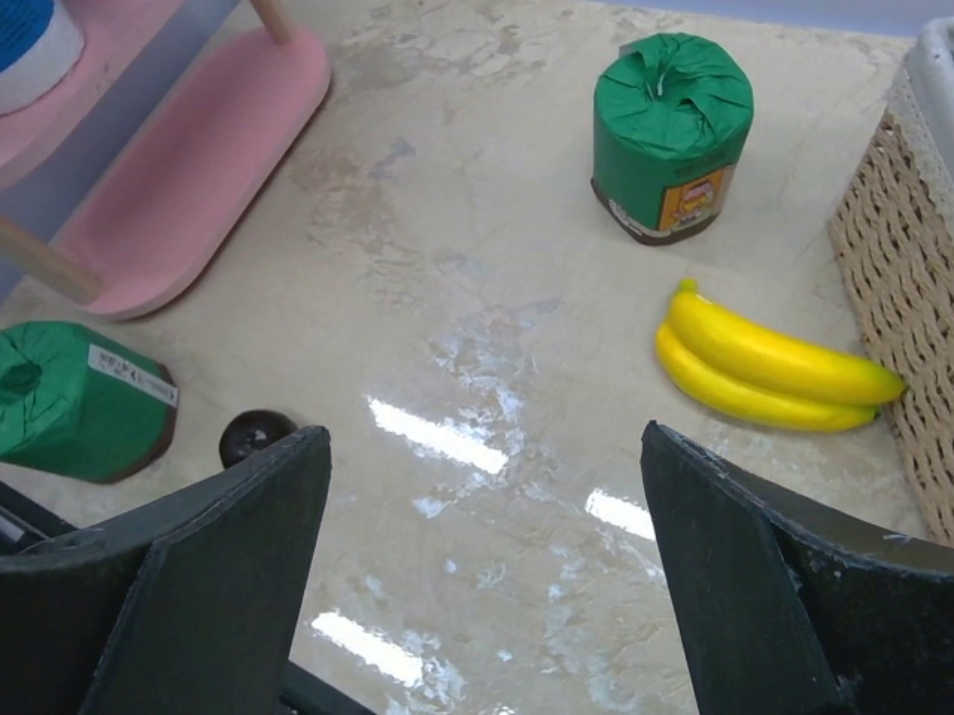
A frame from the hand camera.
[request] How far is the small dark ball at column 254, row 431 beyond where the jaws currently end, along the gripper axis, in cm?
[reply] 16.3 centimeters
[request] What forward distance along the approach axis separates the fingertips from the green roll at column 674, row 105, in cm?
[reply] 33.1 centimeters
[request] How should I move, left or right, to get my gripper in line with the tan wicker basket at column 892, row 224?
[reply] Right
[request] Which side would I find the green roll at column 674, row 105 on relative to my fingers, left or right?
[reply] Right
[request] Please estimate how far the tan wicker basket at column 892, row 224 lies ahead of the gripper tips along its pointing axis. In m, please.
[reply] 0.229 meters
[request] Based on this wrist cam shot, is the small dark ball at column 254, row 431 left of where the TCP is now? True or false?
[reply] True
